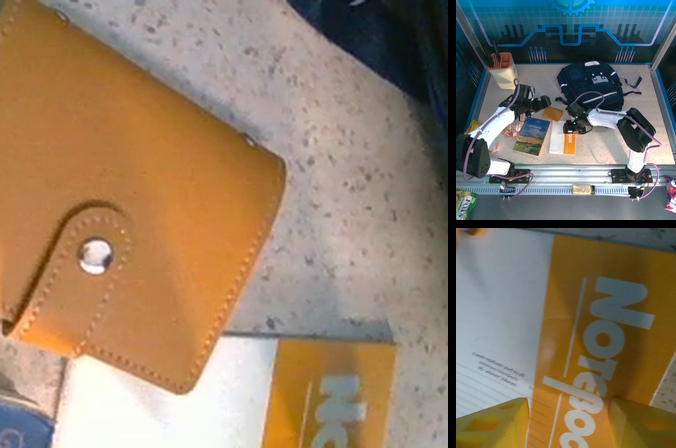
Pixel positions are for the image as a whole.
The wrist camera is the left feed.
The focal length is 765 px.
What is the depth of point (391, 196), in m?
0.290
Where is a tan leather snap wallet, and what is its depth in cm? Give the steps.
Location: (77, 186)
Endpoints: (11, 338), (159, 81)
Size in the image = √((159 - 11)² + (338 - 81)²) = 297 px
Actual size ≈ 7.9 cm
Depth = focal length × actual size / size in the image = 765 × 7.9 / 297 = 20.3 cm
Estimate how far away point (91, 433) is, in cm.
22.5
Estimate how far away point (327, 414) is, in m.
0.273
